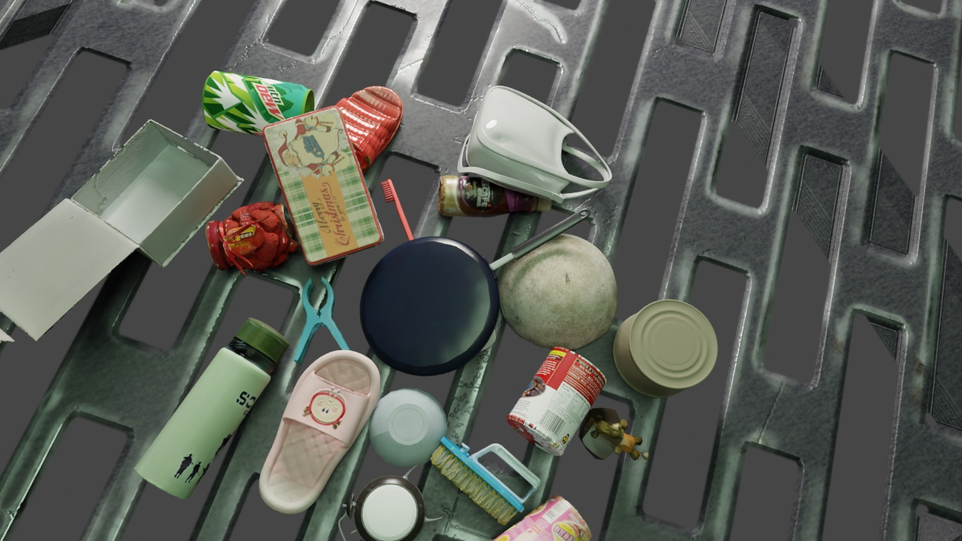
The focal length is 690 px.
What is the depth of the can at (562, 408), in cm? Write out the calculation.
Edges: (585, 357), (529, 442)
Real size ≈ 13.4 cm
Apparent size = √((585 − 529)² + (442 − 357)²) = 102 px
Distance from the camera = focal length × real size ÷ apparent size = 690 × 13.4 ÷ 102 = 90.6 cm
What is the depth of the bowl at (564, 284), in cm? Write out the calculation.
Edges: (498, 291), (617, 291)
Real size ≈ 16.8 cm
Apparent size = 617 − 498 = 119 px
Distance from the camera = focal length × real size ÷ apparent size = 690 × 16.8 ÷ 119 = 97.4 cm
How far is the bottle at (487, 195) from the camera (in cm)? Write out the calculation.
Edges: (438, 201), (551, 201)
Real size ≈ 16.8 cm
Apparent size = 551 − 438 = 113 px
Distance from the camera = focal length × real size ÷ apparent size = 690 × 16.8 ÷ 113 = 102.6 cm
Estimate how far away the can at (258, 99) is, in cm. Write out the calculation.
Edges: (202, 91), (314, 108)
Real size ≈ 16.6 cm
Apparent size = √((314 − 202)² + (108 − 91)²) = 113 px
Distance from the camera = focal length × real size ÷ apparent size = 690 × 16.6 ÷ 113 = 101.4 cm
